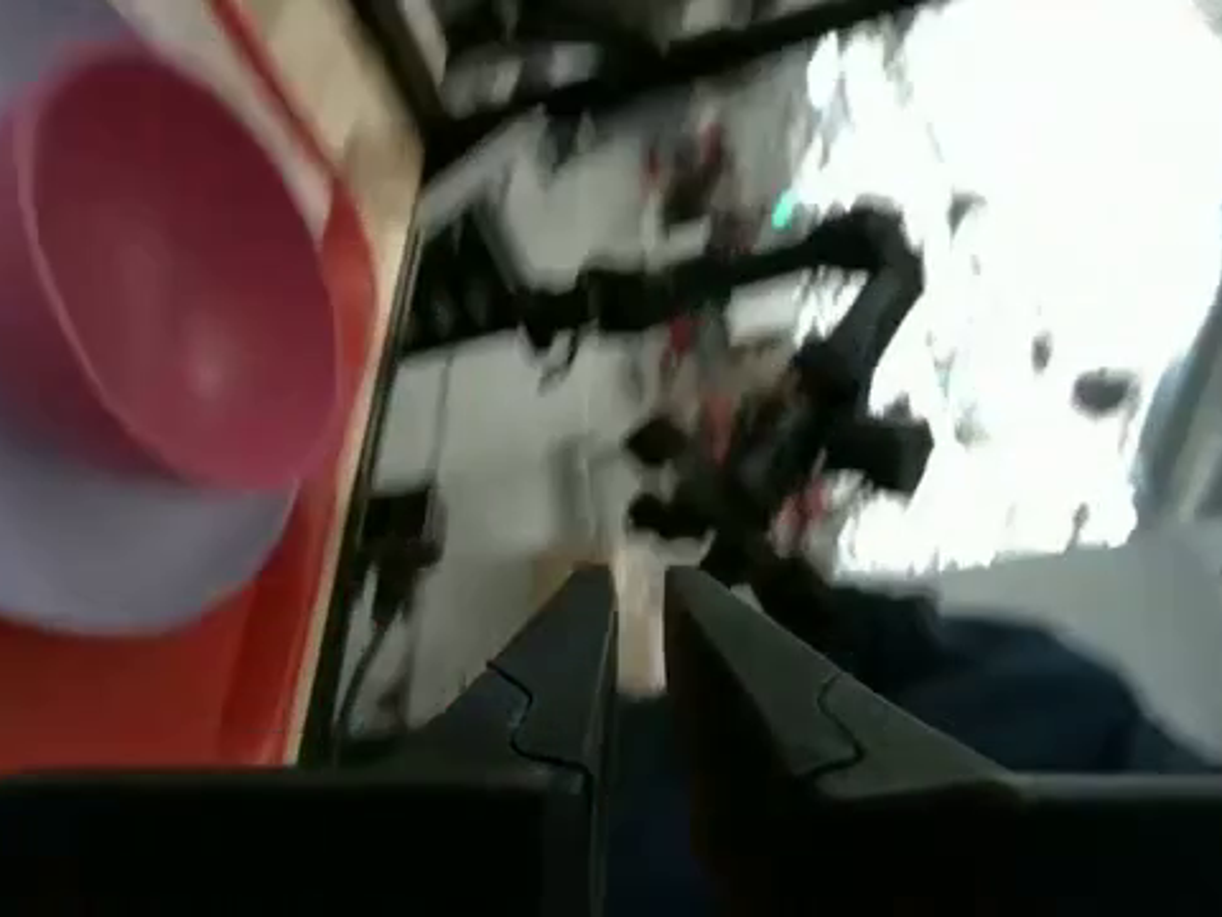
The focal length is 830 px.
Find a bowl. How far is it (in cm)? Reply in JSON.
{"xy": [141, 317], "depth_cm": 32.9}
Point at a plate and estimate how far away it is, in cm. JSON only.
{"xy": [85, 548], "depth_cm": 29.9}
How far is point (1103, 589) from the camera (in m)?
3.327
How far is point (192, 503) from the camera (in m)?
0.351
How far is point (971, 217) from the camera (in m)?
3.811
